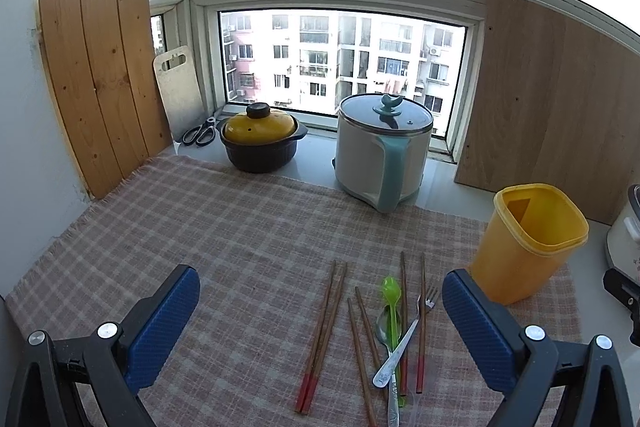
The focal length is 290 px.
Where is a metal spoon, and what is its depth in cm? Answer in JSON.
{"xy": [392, 414], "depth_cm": 23.2}
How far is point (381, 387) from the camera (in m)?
0.26
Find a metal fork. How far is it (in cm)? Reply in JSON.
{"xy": [384, 373], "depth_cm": 27.1}
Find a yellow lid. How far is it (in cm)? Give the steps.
Pixel: (263, 125)
Edges: (226, 123), (295, 123)
Span in pixels = 295 - 226 = 69 px
Actual span ≈ 14.4 cm
Depth = focal length * actual span / span in pixels = 290 * 14.4 / 69 = 60.5 cm
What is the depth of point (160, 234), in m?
0.44
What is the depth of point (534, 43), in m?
0.40
